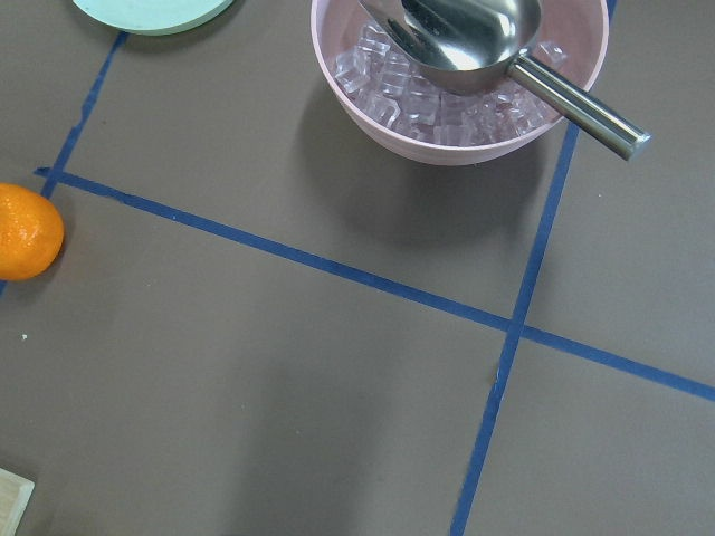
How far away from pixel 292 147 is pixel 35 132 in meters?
0.226

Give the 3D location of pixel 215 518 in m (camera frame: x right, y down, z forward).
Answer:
(-0.105, 0.185, 0.378)

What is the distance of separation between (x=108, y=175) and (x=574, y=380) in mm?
411

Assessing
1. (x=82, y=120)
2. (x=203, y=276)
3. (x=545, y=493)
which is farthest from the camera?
(x=82, y=120)

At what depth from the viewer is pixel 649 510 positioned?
0.369m

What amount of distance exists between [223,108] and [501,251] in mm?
263

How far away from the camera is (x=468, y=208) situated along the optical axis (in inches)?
16.52

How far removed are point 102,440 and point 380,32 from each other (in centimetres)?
37.6

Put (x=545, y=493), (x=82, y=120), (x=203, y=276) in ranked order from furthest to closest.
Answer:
(x=82, y=120) > (x=203, y=276) > (x=545, y=493)

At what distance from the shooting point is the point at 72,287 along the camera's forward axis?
418 mm

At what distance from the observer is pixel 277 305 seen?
40.9 centimetres

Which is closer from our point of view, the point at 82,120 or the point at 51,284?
the point at 51,284

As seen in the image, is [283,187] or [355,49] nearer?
[355,49]

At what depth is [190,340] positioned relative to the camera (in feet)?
1.331

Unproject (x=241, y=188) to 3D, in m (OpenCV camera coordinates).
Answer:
(-0.097, -0.065, 0.430)

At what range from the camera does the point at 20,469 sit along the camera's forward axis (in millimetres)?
390

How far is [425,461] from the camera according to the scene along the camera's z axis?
381mm

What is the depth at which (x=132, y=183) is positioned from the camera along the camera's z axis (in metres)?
0.435

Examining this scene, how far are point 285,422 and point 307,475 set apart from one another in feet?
0.135

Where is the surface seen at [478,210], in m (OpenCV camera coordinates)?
(0.097, -0.045, 0.419)

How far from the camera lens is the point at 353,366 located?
0.397 metres

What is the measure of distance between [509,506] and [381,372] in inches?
5.20

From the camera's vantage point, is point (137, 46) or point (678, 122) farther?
point (137, 46)
